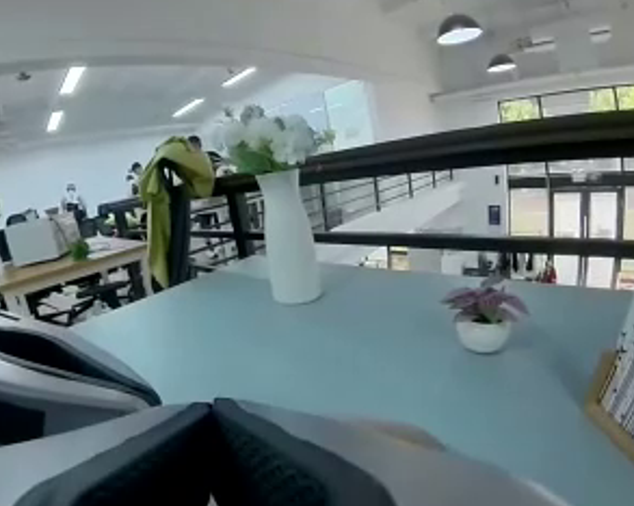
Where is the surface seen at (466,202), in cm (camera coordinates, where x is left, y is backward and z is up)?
(-267.2, -586.8, 86.7)

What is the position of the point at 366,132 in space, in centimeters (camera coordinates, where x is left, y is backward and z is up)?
(-80.4, -492.7, 179.8)

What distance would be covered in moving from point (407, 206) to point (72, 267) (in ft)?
14.654

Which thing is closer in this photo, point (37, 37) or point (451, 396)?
point (451, 396)

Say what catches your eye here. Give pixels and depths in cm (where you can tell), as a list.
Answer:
- dark railing (611, 135)
- small potted plant (483, 318): 37.3 cm

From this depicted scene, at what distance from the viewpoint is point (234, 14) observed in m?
2.767

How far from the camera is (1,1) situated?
3.860ft

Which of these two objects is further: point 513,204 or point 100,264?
point 513,204

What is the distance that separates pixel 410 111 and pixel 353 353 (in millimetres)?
5984

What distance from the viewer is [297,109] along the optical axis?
5.261 metres

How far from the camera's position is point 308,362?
0.421m

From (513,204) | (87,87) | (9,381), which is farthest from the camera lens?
(513,204)

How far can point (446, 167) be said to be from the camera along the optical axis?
0.694 meters

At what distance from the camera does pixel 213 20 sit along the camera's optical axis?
258.5cm

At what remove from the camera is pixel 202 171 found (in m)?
1.106

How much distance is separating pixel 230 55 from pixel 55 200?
3264 mm

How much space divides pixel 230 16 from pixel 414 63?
399.4 centimetres

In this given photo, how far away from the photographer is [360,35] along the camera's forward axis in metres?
4.397
